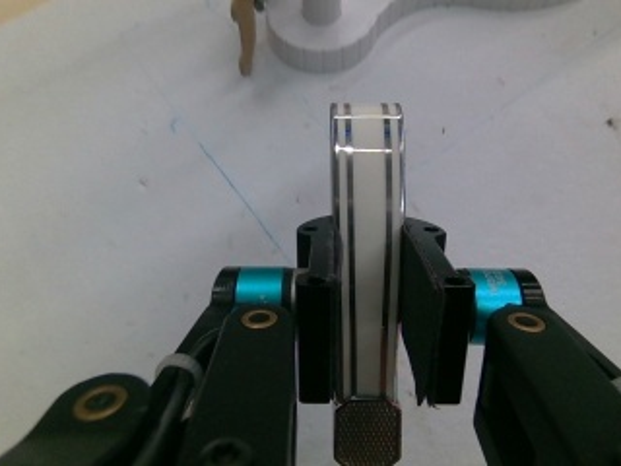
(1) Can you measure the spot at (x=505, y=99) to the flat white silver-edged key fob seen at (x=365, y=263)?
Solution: 16.6 centimetres
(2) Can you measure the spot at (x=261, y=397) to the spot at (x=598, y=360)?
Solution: 5.4 centimetres
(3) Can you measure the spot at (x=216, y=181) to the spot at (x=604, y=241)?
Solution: 18.0 centimetres
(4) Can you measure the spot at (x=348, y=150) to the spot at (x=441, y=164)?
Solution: 12.3 centimetres
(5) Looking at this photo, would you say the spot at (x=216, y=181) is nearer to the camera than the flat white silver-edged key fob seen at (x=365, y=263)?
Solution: nope
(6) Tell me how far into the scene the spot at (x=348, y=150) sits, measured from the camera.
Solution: 9.2 centimetres
